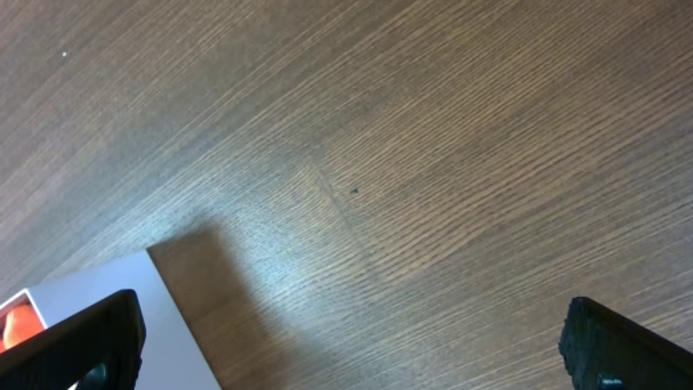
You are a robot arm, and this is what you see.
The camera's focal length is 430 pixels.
Question: Check the wrist cam and decide if the hand goes up or down to aim at the orange toy at pixel (23, 324).
Answer: Down

Question: From the wrist camera view, how far is the container at pixel (67, 293) from the fingertips in metres?
Answer: 0.250 m

Question: How far from the camera would you say the orange toy at pixel (23, 324) is in metres?
Answer: 0.267 m

Question: To center the gripper on the orange toy at pixel (23, 324), go left or right?
Answer: Left

